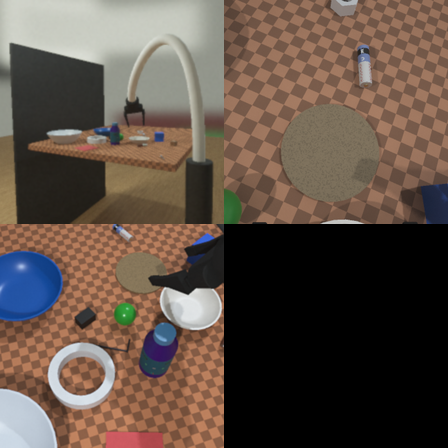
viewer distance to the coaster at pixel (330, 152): 0.221 m.
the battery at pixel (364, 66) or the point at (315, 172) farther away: The battery at pixel (364, 66).
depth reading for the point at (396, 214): 0.212 m.
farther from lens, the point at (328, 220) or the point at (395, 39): The point at (395, 39).
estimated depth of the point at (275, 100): 0.238 m.
